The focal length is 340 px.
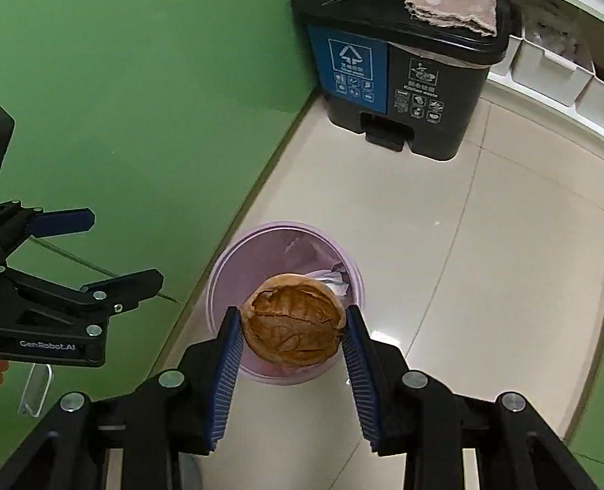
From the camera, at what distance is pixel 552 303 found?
605mm

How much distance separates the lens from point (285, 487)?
575 mm

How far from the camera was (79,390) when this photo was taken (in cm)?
45.2

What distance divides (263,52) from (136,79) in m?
0.292

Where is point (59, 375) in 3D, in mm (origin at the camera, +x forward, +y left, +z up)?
(395, 372, -208)

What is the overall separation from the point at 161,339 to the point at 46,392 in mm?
306

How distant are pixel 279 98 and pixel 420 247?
44.3 centimetres

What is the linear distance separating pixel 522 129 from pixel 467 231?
15.07 inches

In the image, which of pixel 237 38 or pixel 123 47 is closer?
pixel 123 47

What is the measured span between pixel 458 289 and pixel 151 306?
619 millimetres

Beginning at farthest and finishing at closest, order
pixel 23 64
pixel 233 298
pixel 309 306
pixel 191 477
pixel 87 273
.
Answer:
pixel 191 477 > pixel 233 298 > pixel 87 273 > pixel 23 64 > pixel 309 306

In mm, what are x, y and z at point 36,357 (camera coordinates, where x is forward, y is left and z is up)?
(109, 116, -51)

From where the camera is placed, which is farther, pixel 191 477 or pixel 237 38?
pixel 191 477

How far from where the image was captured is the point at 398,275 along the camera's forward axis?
692 mm

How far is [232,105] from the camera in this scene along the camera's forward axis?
558 millimetres

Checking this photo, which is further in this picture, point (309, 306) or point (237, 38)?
point (237, 38)

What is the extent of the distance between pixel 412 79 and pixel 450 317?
1.573 ft

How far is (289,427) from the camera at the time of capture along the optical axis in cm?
62.1

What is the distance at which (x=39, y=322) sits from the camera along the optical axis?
11.6cm

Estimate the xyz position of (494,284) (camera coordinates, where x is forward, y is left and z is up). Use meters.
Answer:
(0.647, -0.419, -0.088)

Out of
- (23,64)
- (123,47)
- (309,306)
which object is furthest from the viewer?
(123,47)

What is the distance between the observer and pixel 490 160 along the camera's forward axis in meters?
0.742

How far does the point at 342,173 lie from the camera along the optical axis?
31.24 inches
